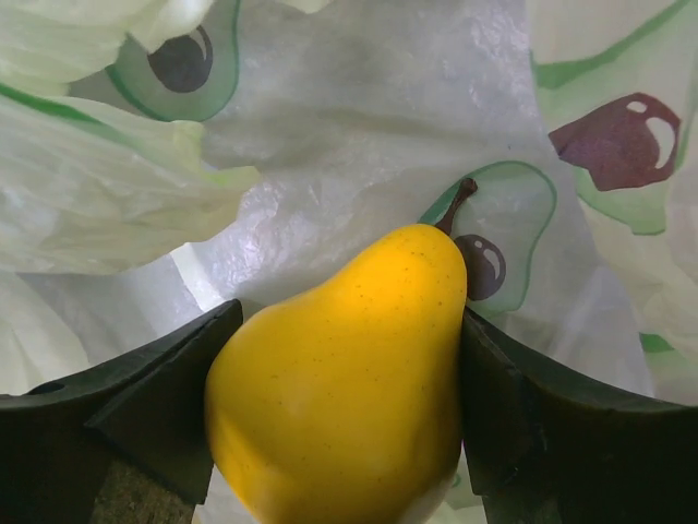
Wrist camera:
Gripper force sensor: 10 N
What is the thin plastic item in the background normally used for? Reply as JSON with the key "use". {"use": "holding and carrying things"}
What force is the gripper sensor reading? The gripper force sensor reads 10 N.
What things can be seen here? A pear, two dark gripper fingers and a thin plastic bag with avocado prints.
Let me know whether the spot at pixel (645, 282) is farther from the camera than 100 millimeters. Yes.
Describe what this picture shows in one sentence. A yellow pear with a brown stem is held between two dark gripper fingers, with a thin whitish plastic bag printed with green avocados behind it.
